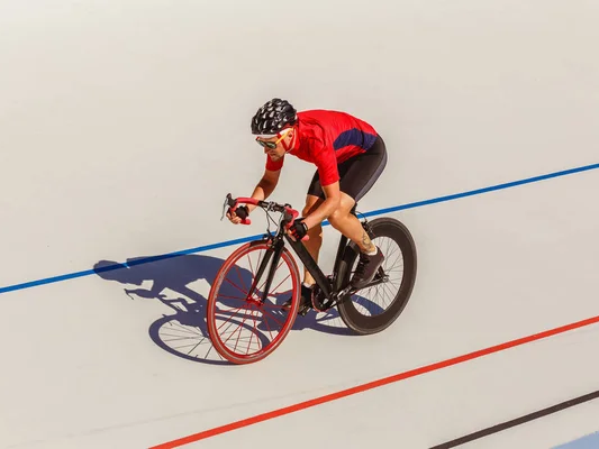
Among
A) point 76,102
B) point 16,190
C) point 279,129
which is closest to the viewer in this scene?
point 279,129

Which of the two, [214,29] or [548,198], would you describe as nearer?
[548,198]

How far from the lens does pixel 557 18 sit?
813 inches

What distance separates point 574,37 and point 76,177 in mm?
7806

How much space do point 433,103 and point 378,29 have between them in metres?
2.65

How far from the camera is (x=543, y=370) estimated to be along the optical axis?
1067cm

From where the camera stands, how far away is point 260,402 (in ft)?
32.7

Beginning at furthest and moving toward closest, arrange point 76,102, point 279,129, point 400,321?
1. point 76,102
2. point 400,321
3. point 279,129

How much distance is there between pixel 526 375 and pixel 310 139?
85.5 inches

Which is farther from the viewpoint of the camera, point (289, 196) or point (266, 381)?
point (289, 196)

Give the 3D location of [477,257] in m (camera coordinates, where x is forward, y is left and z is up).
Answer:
(12.73, -1.33, -0.25)

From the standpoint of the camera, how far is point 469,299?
11904 millimetres

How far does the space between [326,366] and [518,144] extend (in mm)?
5880

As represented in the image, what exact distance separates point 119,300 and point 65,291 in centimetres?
42

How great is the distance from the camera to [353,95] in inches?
676

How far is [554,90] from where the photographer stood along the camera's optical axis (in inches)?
701

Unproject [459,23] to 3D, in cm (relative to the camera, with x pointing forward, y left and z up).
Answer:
(2013, -189, 238)

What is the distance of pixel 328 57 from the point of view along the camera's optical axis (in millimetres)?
18439

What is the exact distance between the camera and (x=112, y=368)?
10347 mm

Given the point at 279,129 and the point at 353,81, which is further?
the point at 353,81

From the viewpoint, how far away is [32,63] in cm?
1749

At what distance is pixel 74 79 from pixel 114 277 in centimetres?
550

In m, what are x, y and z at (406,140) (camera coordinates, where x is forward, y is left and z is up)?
(15.91, -1.00, 0.78)
